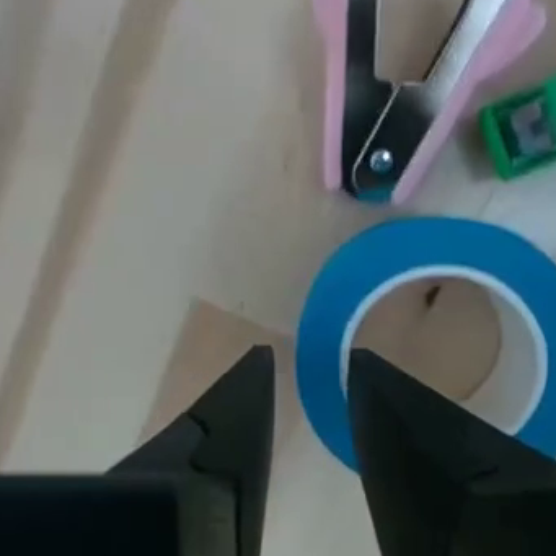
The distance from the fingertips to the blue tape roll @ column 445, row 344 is 4.4 centimetres.
